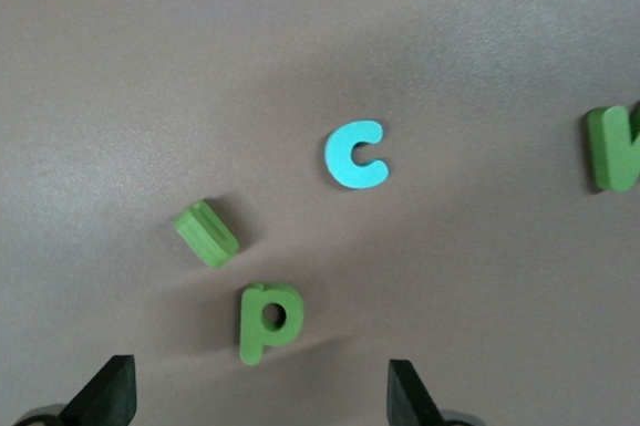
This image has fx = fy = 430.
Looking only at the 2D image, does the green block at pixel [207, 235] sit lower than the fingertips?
No.
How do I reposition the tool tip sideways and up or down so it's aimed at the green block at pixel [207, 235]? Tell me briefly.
You'd go 1.8 cm left and 5.7 cm up.
